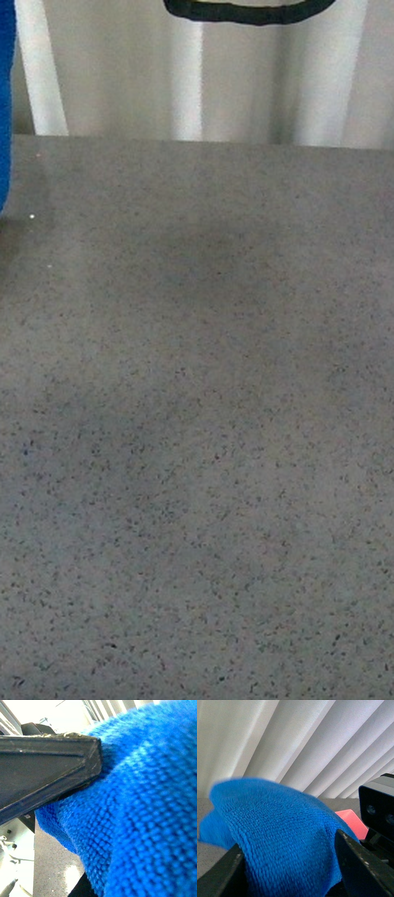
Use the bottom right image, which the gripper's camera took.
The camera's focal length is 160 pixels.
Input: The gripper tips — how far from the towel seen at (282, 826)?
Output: 1.4 centimeters
